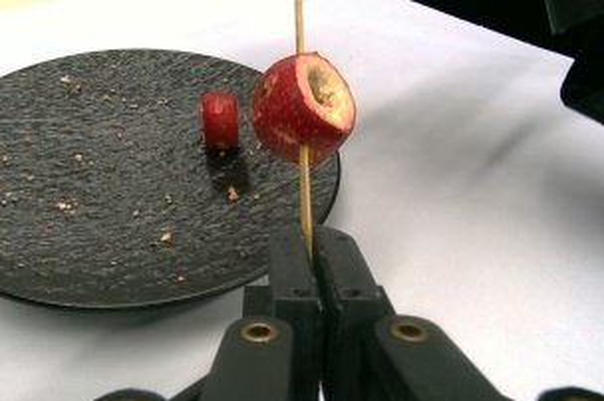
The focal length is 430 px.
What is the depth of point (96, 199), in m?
0.210
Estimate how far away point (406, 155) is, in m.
0.278
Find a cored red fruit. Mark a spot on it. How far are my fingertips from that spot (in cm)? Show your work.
Where the fingertips would meet: at (299, 267), depth ≈ 11.4 cm
Cored red fruit: at (304, 104), depth ≈ 9.8 cm
Forward = object depth - fingertip depth = 9.8 - 11.4 = -1.6 cm
Right of the fingertips ≈ 0.0 cm
Down from the fingertips ≈ -3.8 cm
Distance = √(forward² + right² + down²) = √((-1.6)² + 0.0² + (-3.8)²) = 4.1 cm
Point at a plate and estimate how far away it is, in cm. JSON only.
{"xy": [74, 203], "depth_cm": 20.6}
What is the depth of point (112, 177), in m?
0.223
